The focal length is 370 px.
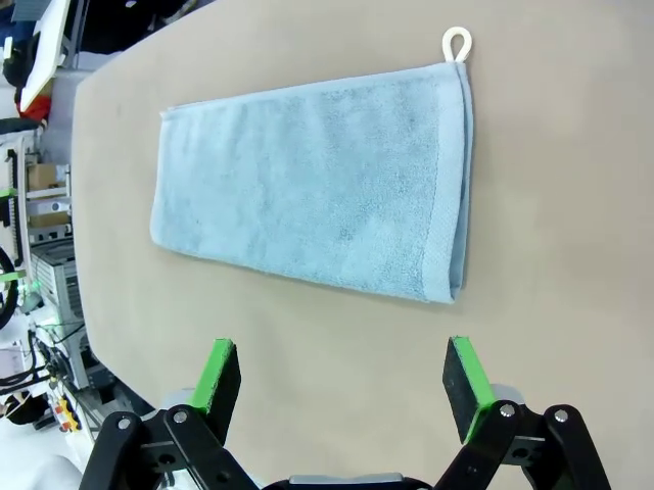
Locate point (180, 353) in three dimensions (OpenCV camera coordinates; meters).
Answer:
(-0.207, 0.140, 0.478)

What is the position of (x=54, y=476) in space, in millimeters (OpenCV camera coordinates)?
(-550, 447, 495)

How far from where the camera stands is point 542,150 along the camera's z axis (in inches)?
8.19

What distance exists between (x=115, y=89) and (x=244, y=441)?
56.7 centimetres

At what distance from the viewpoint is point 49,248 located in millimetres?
1492

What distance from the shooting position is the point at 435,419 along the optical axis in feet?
0.922

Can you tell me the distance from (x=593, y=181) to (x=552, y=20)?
0.370ft

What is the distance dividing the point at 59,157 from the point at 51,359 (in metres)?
2.151

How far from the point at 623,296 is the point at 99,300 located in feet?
2.563

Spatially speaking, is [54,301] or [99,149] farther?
[54,301]

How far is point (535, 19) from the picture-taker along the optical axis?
0.188 m

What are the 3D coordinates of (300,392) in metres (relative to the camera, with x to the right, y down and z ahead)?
(-0.028, 0.141, 0.360)

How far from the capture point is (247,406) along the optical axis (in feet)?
1.362

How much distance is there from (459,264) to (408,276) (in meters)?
0.039

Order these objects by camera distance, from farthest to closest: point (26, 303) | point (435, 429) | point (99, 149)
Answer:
point (26, 303), point (99, 149), point (435, 429)

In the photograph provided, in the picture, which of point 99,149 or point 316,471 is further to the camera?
point 99,149

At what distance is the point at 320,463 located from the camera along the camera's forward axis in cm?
36.6

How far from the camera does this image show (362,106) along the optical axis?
272 mm

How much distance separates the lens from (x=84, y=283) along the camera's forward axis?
0.670 meters

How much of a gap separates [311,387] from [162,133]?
34.7cm

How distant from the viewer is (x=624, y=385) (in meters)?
0.191

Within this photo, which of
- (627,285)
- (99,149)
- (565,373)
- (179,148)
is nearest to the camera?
(627,285)
